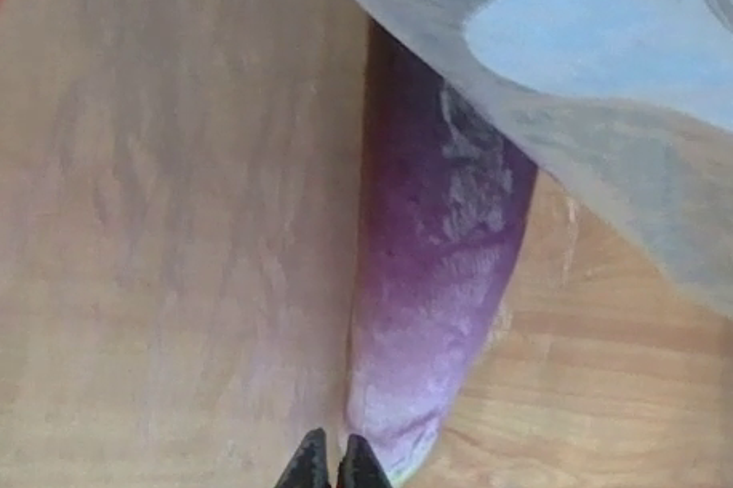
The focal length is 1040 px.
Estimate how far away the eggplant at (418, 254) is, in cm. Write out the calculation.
Physical size ≈ 4.1 cm
Edges: (361, 251), (516, 260)
Size in the image = √((516 - 361)² + (260 - 251)²) = 155 px
Distance = focal length × physical size / size in the image = 1040 × 4.1 / 155 = 27.5 cm
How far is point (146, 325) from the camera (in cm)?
27.4
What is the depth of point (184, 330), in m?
0.28
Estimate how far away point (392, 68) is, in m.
0.27
